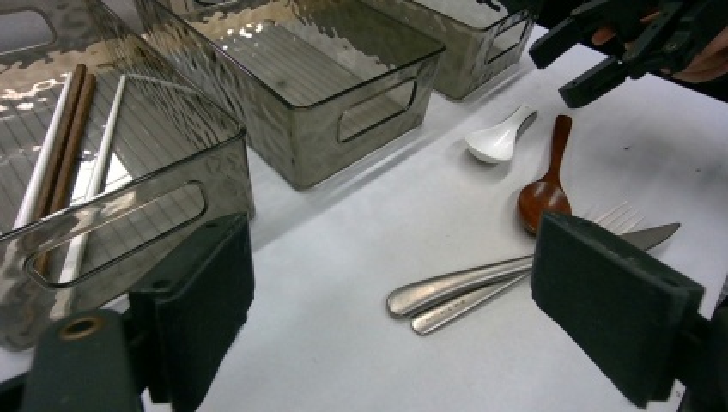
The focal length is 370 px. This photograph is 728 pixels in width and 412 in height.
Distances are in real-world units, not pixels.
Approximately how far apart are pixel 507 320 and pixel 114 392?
0.750 ft

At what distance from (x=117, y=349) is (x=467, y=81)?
0.375 meters

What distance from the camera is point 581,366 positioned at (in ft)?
0.722

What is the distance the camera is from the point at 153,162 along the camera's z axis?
287 mm

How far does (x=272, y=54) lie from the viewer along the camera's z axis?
16.16 inches

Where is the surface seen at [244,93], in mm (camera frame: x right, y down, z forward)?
(-86, -82, 268)

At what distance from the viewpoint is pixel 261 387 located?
7.69 inches

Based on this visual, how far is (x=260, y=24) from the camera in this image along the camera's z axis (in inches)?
17.55

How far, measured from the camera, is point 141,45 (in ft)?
0.881

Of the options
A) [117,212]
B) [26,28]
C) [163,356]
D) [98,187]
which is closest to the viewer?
[163,356]

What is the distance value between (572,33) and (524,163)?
0.120m

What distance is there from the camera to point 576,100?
0.279m

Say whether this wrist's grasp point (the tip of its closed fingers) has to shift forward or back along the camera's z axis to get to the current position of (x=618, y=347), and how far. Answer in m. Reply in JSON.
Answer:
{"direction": "back", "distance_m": 0.041}

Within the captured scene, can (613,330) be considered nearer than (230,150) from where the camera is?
Yes

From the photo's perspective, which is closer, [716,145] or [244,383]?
[244,383]

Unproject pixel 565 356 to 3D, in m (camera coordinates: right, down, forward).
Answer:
(0.122, 0.090, 0.223)

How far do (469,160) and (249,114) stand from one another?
7.43 inches

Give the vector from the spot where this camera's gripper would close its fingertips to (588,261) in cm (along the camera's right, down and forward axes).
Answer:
(3.8, 0.4, -3.5)

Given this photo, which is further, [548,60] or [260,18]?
[260,18]

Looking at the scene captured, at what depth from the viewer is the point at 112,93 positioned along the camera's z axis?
0.337 m

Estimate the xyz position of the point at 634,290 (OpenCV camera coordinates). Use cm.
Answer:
(5.0, 1.6, 6.8)

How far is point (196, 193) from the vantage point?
0.272 m

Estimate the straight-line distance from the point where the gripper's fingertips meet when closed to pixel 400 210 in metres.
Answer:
0.172

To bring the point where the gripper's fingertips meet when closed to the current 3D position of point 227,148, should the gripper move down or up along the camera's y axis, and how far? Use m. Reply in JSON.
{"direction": "up", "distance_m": 0.039}

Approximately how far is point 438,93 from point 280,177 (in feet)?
0.660

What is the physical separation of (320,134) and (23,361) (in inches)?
8.01

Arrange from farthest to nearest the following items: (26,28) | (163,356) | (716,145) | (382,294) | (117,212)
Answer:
(716,145) → (26,28) → (382,294) → (117,212) → (163,356)
